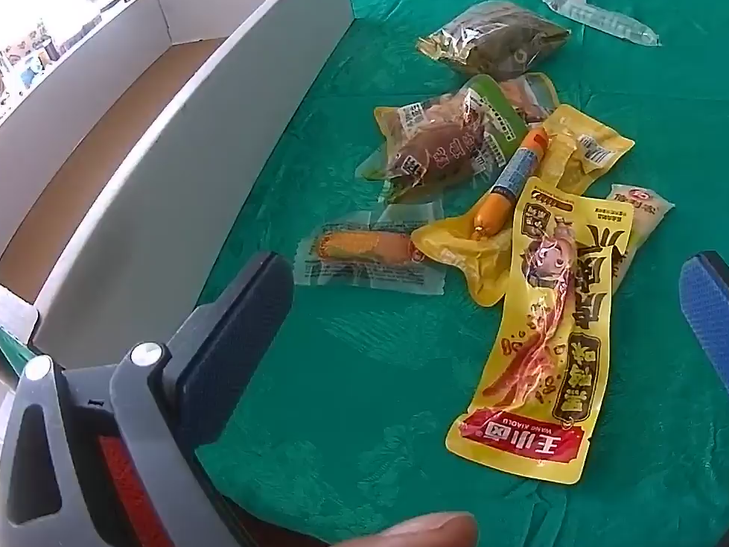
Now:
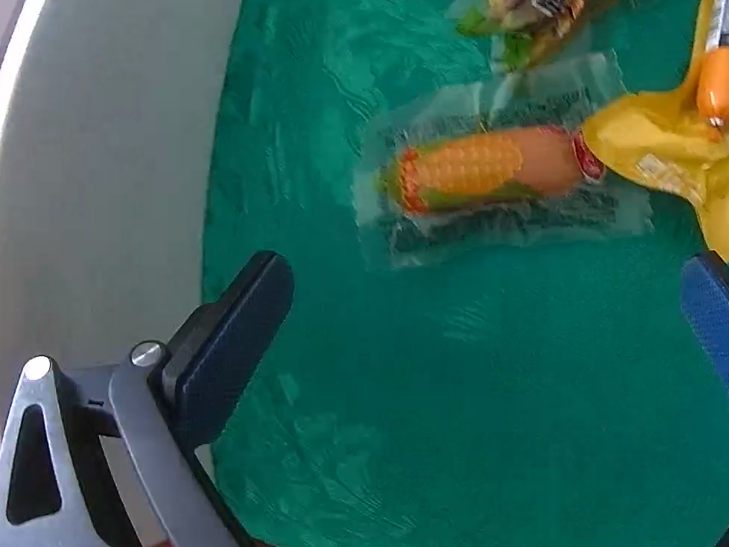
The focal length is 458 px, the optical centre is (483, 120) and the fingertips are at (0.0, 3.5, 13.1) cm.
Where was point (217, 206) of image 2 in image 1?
[224, 255]
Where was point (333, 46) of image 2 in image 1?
[311, 189]
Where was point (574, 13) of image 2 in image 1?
[421, 175]
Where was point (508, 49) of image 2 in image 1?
[386, 190]
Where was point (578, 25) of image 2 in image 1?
[430, 185]
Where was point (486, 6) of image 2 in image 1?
[381, 168]
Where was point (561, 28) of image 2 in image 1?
[415, 182]
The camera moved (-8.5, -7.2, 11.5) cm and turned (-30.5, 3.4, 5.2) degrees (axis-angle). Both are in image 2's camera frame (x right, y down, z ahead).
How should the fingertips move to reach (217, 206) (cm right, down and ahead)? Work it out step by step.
Match in image 1: (224, 255)
Lens distortion: too large to triangulate
Estimated depth ≈ 15.1 cm
Right of the camera ≈ -10.1 cm
Down from the camera ≈ 3.3 cm
From the fingertips = (right, down, depth) - fingertips = (-10.1, 3.3, 15.1) - (0.0, 3.5, 13.1) = (-10.1, -0.2, 2.0) cm
Would closing now pinch that exact spot? no
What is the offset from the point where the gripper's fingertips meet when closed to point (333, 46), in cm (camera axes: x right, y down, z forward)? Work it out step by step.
Match in image 1: (311, 189)
Lens distortion: too large to triangulate
Estimated depth ≈ 16.9 cm
Right of the camera ≈ -5.8 cm
Down from the camera ≈ -2.9 cm
From the fingertips = (right, down, depth) - fingertips = (-5.8, -2.9, 16.9) - (0.0, 3.5, 13.1) = (-5.8, -6.4, 3.8) cm
Would closing now pinch that exact spot? no
